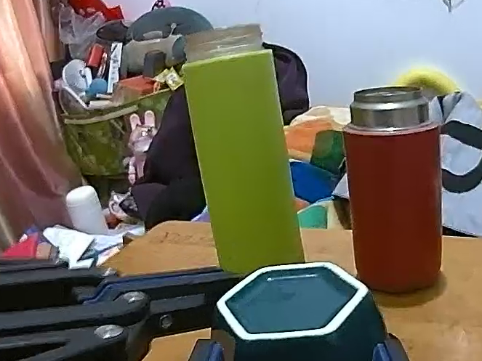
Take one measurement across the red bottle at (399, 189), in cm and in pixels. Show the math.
Physical span ≈ 5.7 cm
Edge pixels: (349, 191), (441, 188)
Span in pixels = √((441 − 349)² + (191 − 188)²) = 92 px
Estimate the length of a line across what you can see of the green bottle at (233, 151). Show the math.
Physical span ≈ 6.1 cm
Edge pixels: (197, 158), (285, 141)
Span in pixels = √((285 − 197)² + (158 − 141)²) = 90 px
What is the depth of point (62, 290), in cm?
14.6
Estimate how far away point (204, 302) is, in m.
0.15
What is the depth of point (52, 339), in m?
0.10
